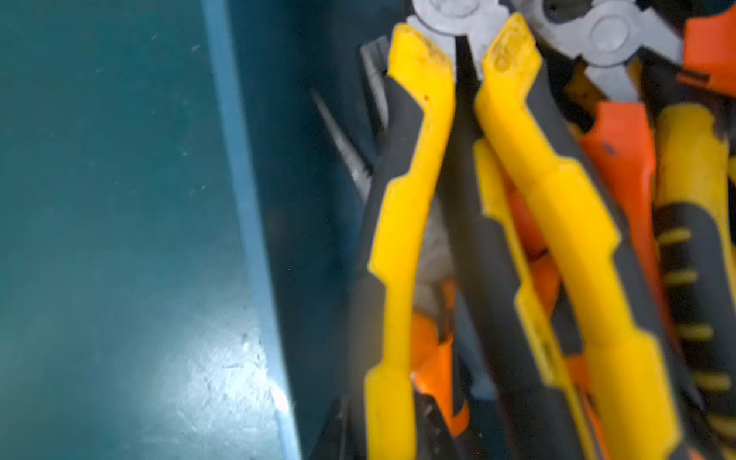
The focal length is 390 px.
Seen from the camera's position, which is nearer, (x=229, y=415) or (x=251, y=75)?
(x=251, y=75)

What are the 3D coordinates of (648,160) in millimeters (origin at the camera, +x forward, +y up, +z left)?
(94, 16, -68)

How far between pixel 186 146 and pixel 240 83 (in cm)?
8.9

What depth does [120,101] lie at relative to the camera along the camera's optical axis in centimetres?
17.0

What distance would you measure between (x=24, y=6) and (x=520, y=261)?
0.726 ft

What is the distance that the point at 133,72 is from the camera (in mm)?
166

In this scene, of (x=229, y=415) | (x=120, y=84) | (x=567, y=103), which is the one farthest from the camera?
(x=229, y=415)

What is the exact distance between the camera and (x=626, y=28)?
100mm

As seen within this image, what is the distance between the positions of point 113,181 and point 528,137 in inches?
6.95

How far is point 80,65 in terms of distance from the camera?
16.8 centimetres

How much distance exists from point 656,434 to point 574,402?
0.044 feet

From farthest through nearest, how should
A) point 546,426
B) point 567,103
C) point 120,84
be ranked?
1. point 120,84
2. point 567,103
3. point 546,426

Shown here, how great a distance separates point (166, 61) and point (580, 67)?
0.518ft

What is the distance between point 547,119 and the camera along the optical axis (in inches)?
3.24

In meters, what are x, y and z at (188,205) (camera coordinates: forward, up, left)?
(0.176, 0.011, 0.080)

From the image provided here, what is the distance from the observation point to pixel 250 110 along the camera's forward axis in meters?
0.099

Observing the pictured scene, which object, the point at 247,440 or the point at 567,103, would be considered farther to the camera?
the point at 247,440

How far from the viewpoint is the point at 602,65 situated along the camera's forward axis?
0.102 meters

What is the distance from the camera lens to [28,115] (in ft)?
0.575

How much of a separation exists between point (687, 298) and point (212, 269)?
170mm

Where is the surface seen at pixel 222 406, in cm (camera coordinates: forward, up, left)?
(19.5, -7.8, 6.9)

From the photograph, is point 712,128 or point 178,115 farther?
point 178,115

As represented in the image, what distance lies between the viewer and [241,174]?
9.9cm
